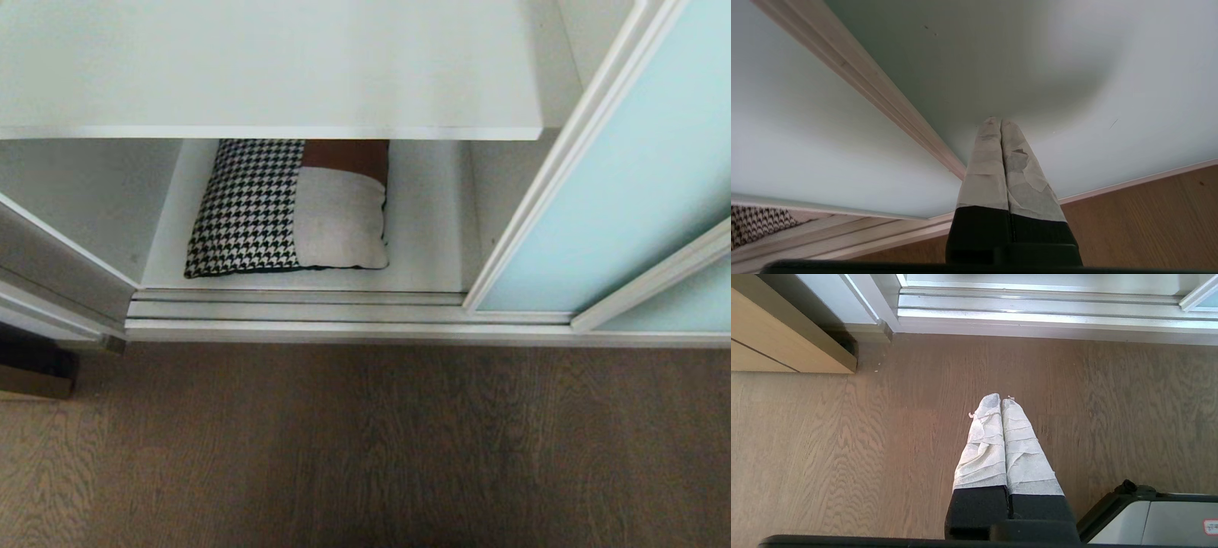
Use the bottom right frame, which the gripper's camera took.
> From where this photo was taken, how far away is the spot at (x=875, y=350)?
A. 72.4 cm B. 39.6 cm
A.
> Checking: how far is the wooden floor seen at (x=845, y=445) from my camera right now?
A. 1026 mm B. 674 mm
B.
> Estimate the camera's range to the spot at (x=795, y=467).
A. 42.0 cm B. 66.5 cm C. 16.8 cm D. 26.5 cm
B.
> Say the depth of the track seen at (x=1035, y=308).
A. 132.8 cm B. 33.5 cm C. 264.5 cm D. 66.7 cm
D.
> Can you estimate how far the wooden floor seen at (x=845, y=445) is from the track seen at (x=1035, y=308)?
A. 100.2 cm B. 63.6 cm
B.
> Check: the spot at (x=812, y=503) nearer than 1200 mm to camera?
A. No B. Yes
B.
